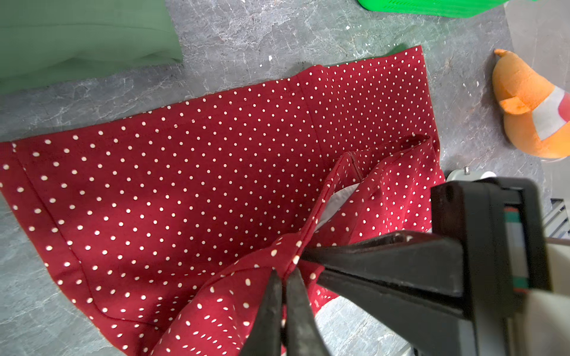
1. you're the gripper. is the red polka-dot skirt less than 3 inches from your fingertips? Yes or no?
no
